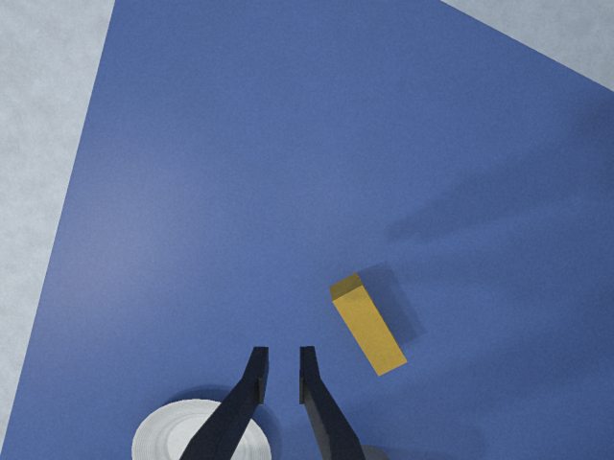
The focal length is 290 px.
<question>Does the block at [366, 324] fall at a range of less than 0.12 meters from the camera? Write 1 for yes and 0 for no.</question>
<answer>0</answer>
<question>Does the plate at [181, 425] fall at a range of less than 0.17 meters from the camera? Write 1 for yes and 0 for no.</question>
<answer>0</answer>
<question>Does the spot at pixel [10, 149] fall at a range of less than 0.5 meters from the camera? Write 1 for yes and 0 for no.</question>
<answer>0</answer>
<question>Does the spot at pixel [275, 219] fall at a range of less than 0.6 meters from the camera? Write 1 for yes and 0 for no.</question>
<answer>1</answer>
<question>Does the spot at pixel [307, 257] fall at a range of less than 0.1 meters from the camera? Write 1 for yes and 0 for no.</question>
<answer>0</answer>
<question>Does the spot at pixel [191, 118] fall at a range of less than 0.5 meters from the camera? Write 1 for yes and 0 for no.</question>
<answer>1</answer>
